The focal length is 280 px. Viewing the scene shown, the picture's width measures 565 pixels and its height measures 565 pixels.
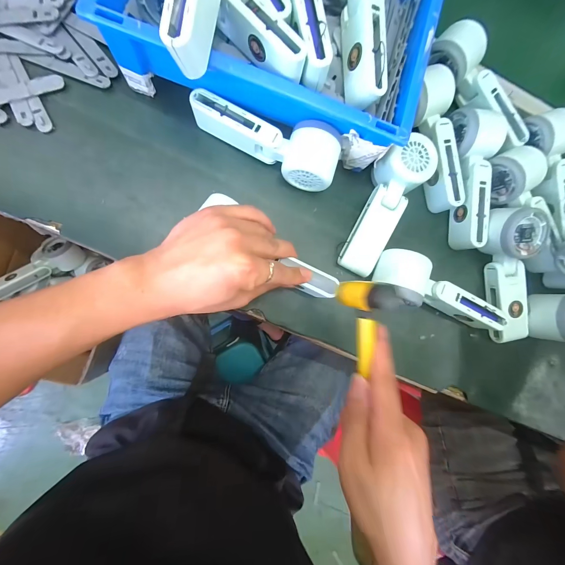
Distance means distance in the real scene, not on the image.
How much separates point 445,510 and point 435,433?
13.4 cm

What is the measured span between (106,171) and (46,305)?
173mm

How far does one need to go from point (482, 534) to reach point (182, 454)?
0.541 metres

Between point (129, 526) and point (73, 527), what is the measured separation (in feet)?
0.174

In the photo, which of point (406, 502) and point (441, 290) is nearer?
point (406, 502)

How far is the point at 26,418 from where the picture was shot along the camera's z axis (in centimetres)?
88.7

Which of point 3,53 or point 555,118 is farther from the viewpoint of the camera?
point 555,118

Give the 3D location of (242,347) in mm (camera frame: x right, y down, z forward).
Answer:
(-89, 146, 619)

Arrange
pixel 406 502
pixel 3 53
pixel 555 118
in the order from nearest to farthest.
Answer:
1. pixel 406 502
2. pixel 3 53
3. pixel 555 118

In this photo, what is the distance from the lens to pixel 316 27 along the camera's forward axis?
0.808ft

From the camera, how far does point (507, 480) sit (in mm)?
520

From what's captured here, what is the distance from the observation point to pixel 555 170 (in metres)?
0.352

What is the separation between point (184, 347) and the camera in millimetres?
495

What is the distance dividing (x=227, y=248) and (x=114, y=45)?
223 millimetres

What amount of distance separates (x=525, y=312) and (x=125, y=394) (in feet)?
1.932

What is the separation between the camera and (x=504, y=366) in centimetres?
38.1

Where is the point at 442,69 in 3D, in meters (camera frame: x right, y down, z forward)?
(0.183, -0.244, 0.318)

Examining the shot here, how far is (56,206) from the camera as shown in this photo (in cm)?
29.1

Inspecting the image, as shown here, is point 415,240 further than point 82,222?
Yes

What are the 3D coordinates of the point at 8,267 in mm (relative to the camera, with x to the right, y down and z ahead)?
(-568, -31, 577)

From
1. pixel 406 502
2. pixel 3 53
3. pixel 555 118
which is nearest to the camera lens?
pixel 406 502

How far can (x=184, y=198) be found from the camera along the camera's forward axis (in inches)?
12.52

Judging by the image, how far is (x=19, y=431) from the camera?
0.881 metres
